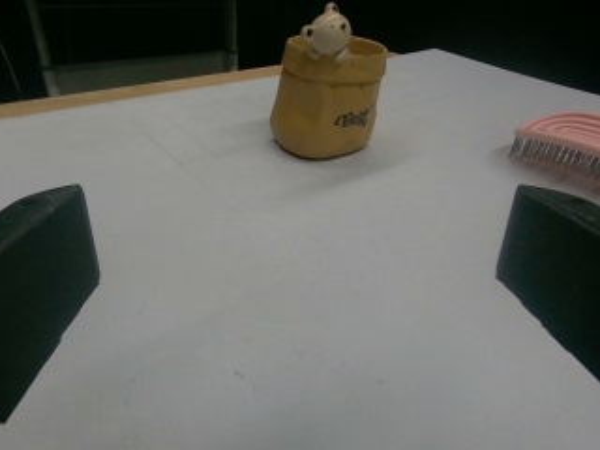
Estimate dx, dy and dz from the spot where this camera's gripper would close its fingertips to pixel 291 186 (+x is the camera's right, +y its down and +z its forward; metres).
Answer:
(-0.005, -0.022, 0.176)

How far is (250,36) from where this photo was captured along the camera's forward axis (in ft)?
6.01

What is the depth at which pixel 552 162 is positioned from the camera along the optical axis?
13.67 inches

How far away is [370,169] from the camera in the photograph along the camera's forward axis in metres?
0.32

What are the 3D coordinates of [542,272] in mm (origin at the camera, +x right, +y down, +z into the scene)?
(46, 9, 79)

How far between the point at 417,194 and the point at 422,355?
0.14 m

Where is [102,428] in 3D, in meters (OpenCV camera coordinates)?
(-0.069, 0.071, 0.137)

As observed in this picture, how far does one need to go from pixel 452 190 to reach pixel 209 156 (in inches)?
7.18

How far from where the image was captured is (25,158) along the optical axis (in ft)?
0.93

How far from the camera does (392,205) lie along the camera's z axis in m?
0.28

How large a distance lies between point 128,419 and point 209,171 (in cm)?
18.4

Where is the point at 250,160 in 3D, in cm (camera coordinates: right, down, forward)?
(-3.8, -4.9, 31.0)

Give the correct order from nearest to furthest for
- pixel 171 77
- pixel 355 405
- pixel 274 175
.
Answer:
pixel 355 405, pixel 274 175, pixel 171 77

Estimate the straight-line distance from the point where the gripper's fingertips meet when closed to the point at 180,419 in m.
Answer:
0.09

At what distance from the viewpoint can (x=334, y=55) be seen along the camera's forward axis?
274mm

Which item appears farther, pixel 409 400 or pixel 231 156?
pixel 231 156

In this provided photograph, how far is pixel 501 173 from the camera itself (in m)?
0.33

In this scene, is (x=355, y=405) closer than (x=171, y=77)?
Yes

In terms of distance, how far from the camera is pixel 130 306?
18.2 centimetres

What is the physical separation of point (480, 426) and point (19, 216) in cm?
16.3

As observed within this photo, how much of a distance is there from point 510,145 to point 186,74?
1640 millimetres

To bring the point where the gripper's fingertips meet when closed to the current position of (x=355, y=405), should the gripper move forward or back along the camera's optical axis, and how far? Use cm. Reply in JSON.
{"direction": "forward", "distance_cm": 4.7}

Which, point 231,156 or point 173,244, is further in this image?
point 231,156

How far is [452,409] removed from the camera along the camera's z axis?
0.16 metres

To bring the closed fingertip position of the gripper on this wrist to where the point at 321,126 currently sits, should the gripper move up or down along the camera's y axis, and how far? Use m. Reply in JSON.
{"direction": "up", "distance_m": 0.068}

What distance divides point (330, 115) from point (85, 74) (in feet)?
5.11

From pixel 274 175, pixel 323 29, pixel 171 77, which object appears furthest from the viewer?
pixel 171 77
